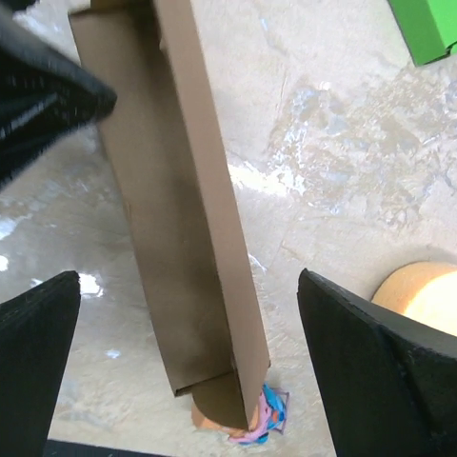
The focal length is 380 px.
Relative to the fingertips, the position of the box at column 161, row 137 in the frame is higher.
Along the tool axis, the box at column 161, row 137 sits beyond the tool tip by 5.5 cm.
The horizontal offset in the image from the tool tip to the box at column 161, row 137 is 1.2 cm left.
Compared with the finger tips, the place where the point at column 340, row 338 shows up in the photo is lower.
